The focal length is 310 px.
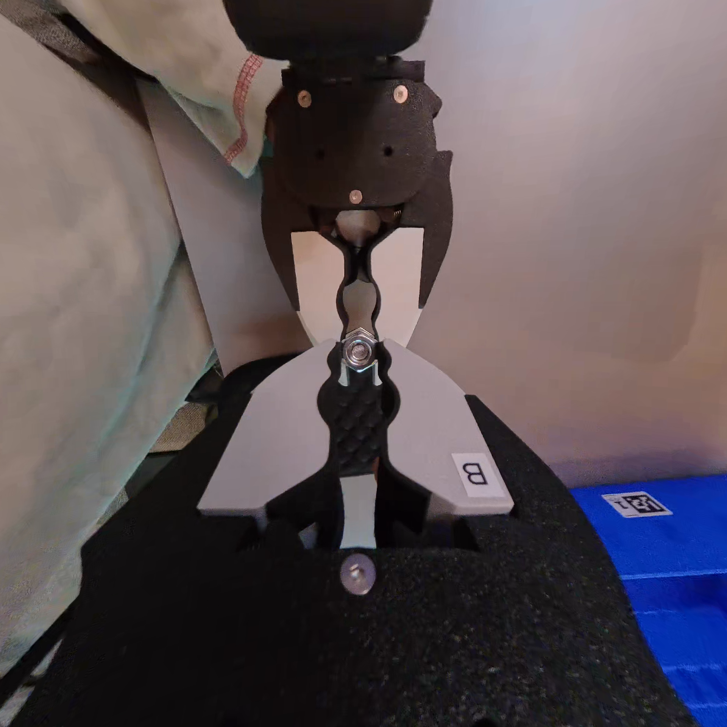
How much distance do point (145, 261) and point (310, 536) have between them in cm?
27.3

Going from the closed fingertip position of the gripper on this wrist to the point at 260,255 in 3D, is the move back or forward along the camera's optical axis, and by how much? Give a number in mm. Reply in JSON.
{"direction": "forward", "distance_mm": 112}

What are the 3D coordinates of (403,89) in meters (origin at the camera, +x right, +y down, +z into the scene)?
(0.017, -0.112, 0.125)

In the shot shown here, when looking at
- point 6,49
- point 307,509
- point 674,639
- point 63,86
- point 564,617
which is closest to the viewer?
point 564,617

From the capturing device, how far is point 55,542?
17.6cm

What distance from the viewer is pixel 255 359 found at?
28.4 cm

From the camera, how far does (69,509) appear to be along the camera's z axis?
184mm

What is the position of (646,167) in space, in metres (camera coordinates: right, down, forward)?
(0.211, -0.146, 0.228)

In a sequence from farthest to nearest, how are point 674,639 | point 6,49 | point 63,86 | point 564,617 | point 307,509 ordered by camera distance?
1. point 674,639
2. point 63,86
3. point 6,49
4. point 307,509
5. point 564,617

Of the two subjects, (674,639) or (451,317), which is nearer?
(451,317)

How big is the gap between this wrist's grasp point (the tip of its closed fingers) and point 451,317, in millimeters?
149

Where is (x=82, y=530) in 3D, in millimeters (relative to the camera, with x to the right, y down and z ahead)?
(-183, 108, 198)

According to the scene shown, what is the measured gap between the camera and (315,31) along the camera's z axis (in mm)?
62

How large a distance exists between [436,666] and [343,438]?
0.803 ft

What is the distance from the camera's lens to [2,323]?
0.486 ft

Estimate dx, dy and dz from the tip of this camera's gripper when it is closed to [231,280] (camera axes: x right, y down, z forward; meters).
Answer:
(-0.112, -0.063, 0.119)

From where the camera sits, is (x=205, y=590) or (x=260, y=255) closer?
(x=205, y=590)

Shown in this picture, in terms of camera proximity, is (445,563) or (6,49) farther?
(6,49)

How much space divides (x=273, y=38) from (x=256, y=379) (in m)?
0.233

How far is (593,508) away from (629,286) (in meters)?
0.199

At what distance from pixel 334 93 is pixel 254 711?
7.04 inches

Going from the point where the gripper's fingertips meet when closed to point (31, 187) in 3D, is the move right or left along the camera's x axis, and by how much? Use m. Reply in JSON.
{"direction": "left", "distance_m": 0.177}

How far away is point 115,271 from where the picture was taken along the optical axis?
20.1cm

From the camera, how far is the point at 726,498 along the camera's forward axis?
0.268 m

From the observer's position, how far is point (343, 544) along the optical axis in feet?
1.135

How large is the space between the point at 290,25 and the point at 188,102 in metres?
0.203

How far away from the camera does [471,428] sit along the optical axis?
0.274 feet
